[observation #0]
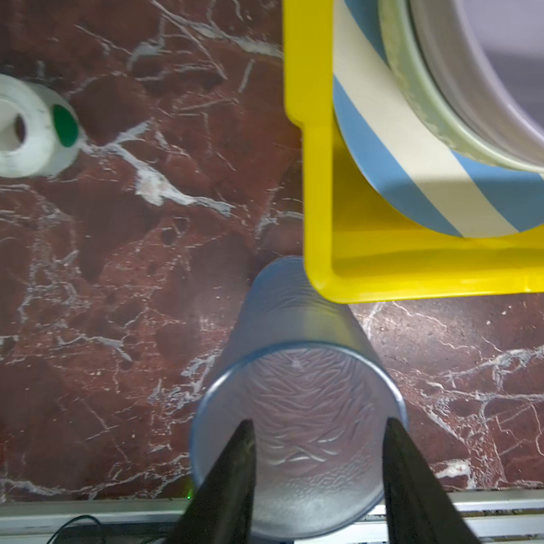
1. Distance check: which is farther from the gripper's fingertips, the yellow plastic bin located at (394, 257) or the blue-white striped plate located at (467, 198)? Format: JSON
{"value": "blue-white striped plate"}
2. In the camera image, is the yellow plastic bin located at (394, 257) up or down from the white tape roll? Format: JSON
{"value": "down"}
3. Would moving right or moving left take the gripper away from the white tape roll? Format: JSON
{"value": "right"}
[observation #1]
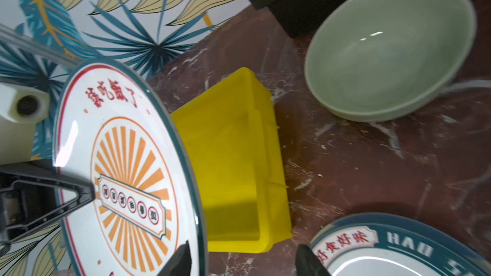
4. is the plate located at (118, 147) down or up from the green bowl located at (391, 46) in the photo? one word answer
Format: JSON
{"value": "down"}
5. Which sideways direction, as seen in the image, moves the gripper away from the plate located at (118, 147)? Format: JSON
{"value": "right"}
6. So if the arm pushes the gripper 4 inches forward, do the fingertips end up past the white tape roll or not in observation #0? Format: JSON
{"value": false}
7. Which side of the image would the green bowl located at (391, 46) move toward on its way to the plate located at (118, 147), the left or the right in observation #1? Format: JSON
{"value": "left"}
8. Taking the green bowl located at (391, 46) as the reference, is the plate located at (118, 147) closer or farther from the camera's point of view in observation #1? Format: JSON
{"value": "closer"}
